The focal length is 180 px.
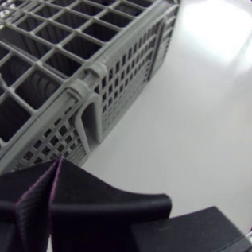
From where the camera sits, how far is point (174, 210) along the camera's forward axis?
0.537 feet

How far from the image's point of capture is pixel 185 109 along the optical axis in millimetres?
209

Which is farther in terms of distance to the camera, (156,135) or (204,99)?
(204,99)

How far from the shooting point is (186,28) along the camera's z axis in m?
0.277

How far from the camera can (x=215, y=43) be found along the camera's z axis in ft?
0.889

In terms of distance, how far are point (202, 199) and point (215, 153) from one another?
53 millimetres

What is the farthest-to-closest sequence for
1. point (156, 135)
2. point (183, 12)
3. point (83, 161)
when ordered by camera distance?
point (183, 12) → point (156, 135) → point (83, 161)

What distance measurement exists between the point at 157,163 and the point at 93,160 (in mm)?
65

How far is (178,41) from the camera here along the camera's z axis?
0.849 feet

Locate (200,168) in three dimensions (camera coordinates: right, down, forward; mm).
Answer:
(85, 45, 184)

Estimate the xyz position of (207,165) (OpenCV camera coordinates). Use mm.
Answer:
(93, 43, 186)

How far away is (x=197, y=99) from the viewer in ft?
0.713

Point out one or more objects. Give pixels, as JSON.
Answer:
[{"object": "mesh wall", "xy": [64, 90]}]

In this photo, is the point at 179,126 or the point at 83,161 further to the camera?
the point at 179,126

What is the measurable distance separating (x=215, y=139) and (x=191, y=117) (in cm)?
4.1

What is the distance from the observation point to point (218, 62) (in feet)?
0.824

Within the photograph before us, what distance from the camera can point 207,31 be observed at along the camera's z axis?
282 millimetres

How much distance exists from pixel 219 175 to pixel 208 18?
309 millimetres
